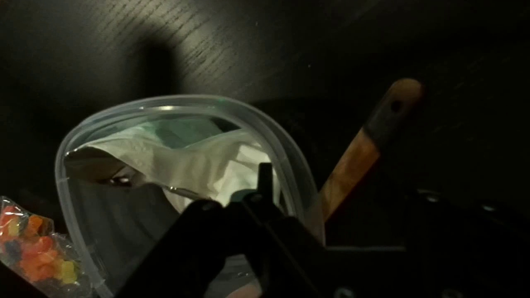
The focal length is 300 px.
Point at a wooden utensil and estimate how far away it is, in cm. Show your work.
Location: (403, 94)
Opposite edges: (354, 138), (379, 156)
Span in pixels = √((379 − 354)² + (156 − 138)²) = 31 px
Physical span ≈ 2.2 cm
Distance = focal length × physical span / span in pixels = 300 × 2.2 / 31 = 21.3 cm
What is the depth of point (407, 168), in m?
0.23
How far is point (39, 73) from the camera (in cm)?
28.3
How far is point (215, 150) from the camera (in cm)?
20.7
